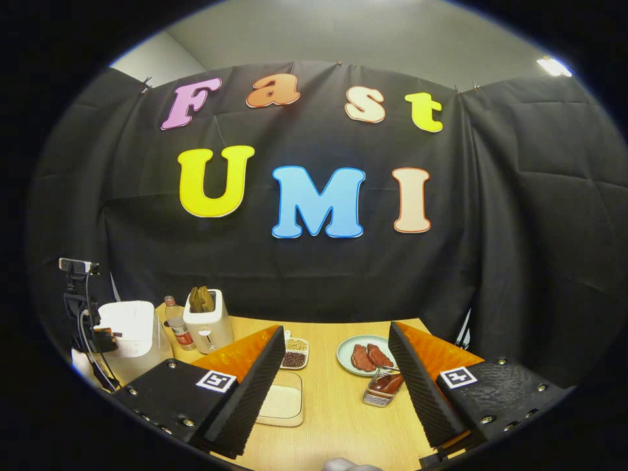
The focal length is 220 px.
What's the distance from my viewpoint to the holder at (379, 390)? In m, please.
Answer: The range from the camera to the holder at (379, 390) is 0.328 m.
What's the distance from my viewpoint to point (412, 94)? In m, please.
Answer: The range from the camera to point (412, 94) is 0.783 m.
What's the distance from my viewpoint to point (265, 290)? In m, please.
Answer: The range from the camera to point (265, 290) is 0.817 m.
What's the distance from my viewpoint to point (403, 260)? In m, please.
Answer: The range from the camera to point (403, 260) is 0.848 m.
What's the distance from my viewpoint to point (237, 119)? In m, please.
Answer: The range from the camera to point (237, 119) is 0.718 m.
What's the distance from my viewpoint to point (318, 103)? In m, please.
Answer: The range from the camera to point (318, 103) is 0.744 m.
